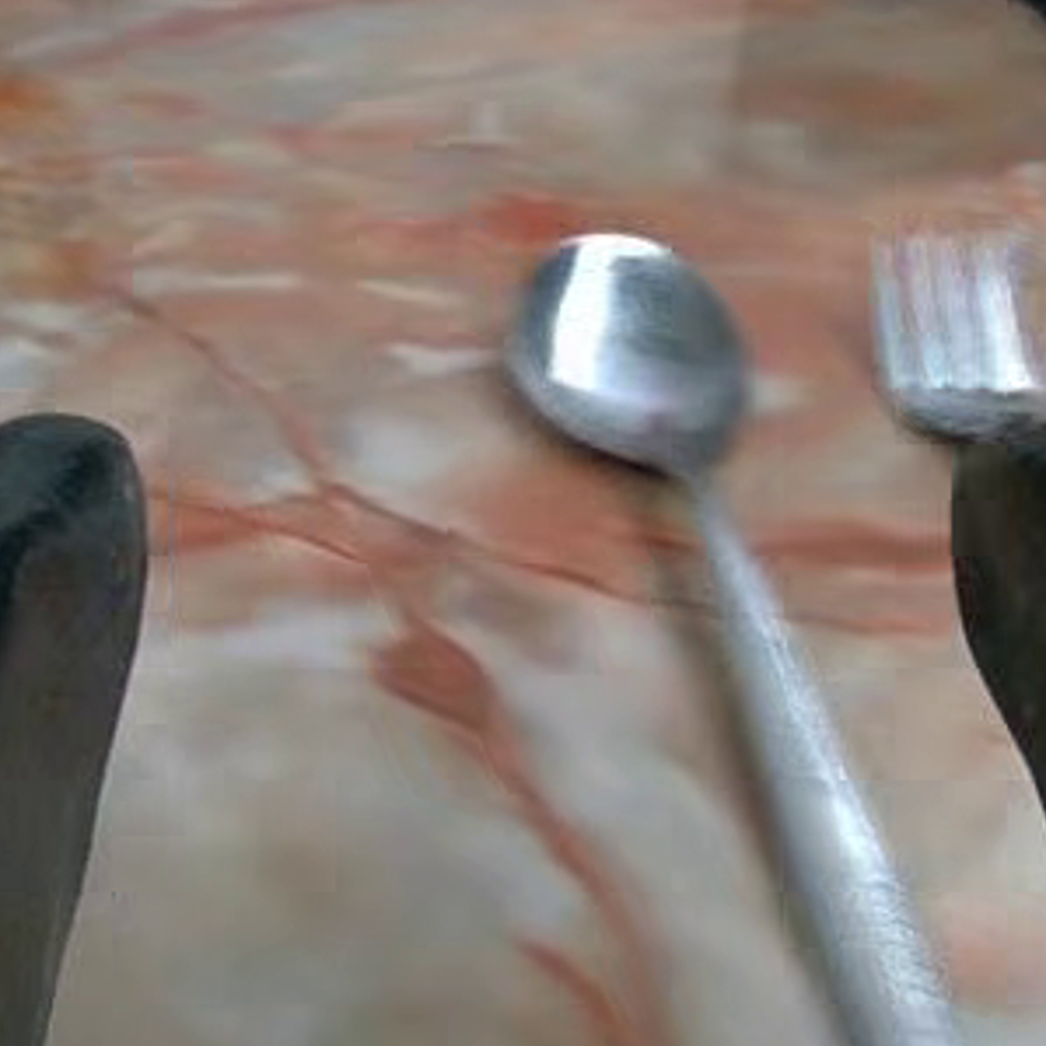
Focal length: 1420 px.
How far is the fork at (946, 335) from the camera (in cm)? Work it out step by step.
True size ≈ 2.7 cm
Endpoints: (878, 346), (1026, 323)
Size in pixels = √((1026 - 878)² + (346 - 323)²) = 150 px
Depth = focal length · true size / size in pixels = 1420 · 2.7 / 150 = 25.6 cm
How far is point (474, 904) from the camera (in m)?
0.147
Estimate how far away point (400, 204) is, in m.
0.307
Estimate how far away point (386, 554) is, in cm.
19.9
